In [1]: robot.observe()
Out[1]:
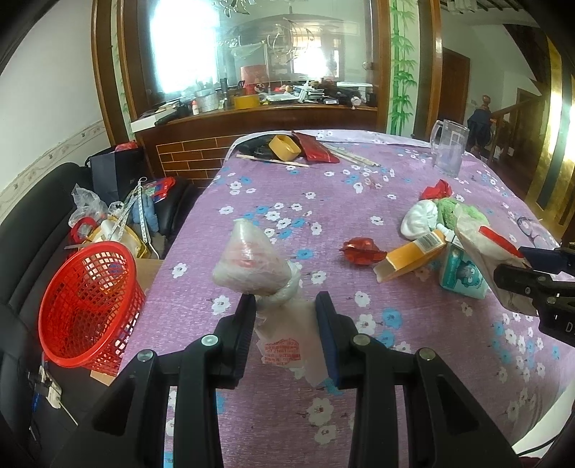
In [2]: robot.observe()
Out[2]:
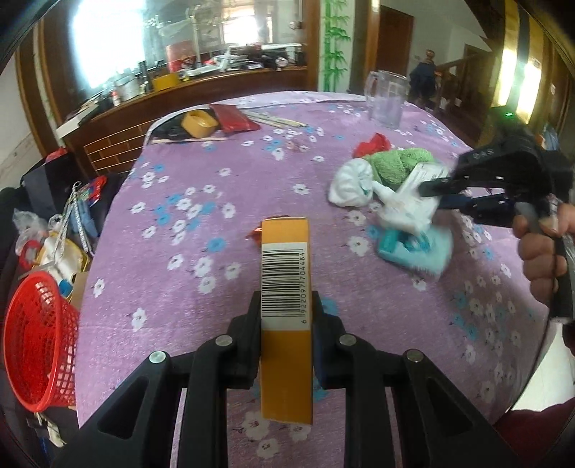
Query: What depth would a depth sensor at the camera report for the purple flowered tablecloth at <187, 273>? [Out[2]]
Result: 8.5 in
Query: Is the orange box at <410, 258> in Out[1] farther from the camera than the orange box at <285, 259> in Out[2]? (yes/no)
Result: yes
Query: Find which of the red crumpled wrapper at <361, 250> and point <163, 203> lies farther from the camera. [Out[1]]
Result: point <163, 203>
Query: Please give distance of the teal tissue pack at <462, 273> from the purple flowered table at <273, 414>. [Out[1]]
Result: 10.2 in
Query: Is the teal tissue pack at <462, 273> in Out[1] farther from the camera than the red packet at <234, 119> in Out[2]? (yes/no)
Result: no
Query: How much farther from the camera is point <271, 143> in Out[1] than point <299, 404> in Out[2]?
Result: 15.5 in
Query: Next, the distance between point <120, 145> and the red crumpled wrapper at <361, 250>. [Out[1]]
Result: 49.9 in
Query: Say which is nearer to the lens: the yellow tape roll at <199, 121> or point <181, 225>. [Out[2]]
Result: point <181, 225>
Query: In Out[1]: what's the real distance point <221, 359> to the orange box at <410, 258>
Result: 8.4 in
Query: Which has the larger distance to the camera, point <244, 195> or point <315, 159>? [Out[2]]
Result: point <315, 159>
